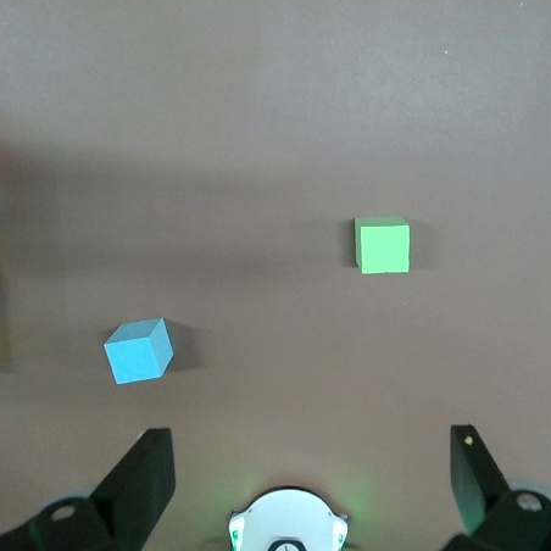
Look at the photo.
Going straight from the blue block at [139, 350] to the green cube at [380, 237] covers 13 inches.
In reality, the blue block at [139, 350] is 3 inches wide.
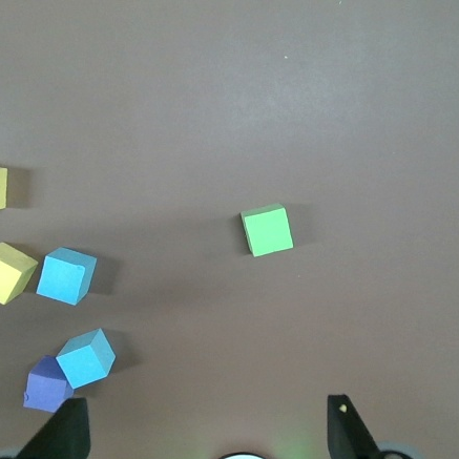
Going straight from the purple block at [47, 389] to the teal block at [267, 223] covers 17 inches.
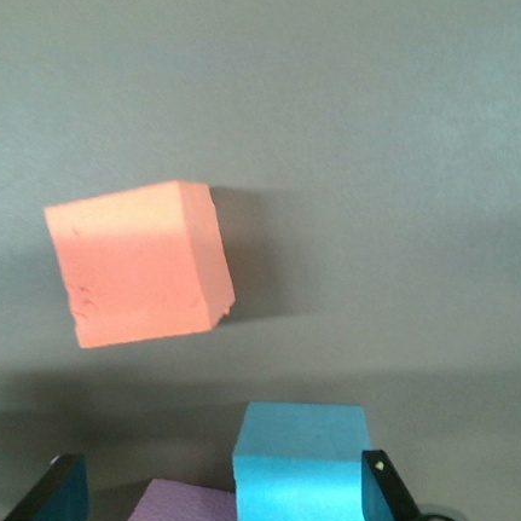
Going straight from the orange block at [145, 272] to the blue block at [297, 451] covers 4 inches.
